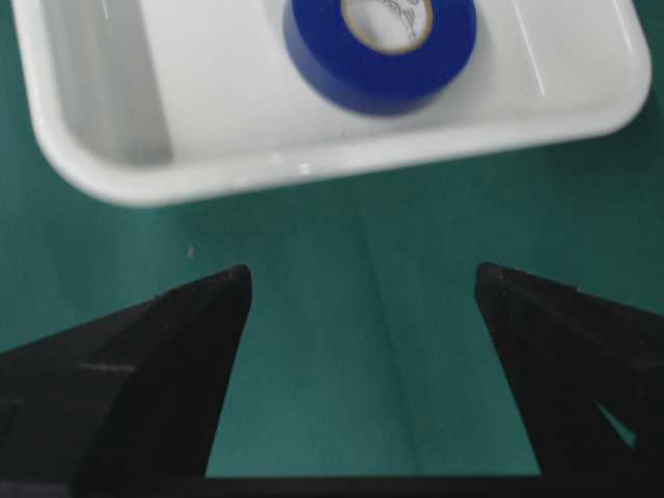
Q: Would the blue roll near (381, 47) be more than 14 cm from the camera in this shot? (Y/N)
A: Y.
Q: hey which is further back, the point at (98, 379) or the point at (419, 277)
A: point at (419, 277)
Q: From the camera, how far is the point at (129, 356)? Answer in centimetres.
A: 8.8
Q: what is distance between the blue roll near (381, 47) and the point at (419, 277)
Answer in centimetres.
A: 9.2
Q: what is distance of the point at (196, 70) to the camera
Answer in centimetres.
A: 25.6
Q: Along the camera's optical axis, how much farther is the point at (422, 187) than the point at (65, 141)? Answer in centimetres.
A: 7.1
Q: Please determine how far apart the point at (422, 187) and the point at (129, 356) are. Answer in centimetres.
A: 19.9
